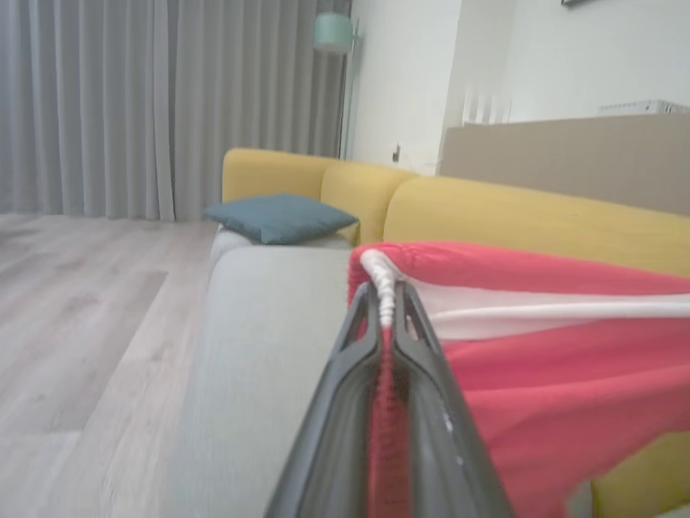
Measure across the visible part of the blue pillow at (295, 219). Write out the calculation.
Real size ≈ 59.7 cm
Edges: (212, 219), (357, 219)
Size in pixels = 357 − 212 = 145 px
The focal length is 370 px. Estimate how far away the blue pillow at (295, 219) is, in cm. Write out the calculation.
Depth = focal length × real size ÷ size in pixels = 370 × 59.7 ÷ 145 = 152.3 cm
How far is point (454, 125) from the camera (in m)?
1.698
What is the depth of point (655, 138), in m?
0.808
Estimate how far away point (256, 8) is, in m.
2.950
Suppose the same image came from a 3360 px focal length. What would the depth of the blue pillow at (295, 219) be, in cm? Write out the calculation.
Depth = focal length × real size ÷ size in pixels = 3360 × 59.7 ÷ 145 = 1383.4 cm
